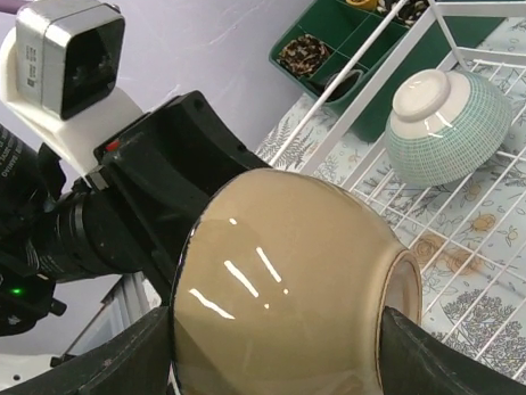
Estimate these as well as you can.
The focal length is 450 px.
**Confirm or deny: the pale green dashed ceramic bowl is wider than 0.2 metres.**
No.

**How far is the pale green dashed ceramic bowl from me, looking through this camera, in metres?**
I'd say 0.357 metres.

